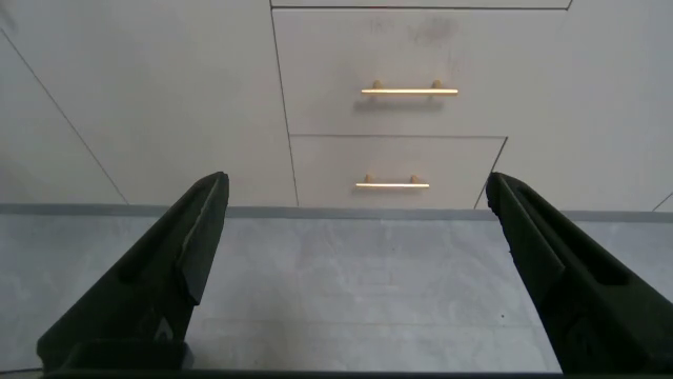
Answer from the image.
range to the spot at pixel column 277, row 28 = 48 cm
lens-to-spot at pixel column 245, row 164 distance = 68 cm
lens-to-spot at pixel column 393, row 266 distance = 80 cm
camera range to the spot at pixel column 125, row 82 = 55 cm
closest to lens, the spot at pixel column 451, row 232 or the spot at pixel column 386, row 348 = the spot at pixel column 386, row 348
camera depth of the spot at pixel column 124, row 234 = 85 cm
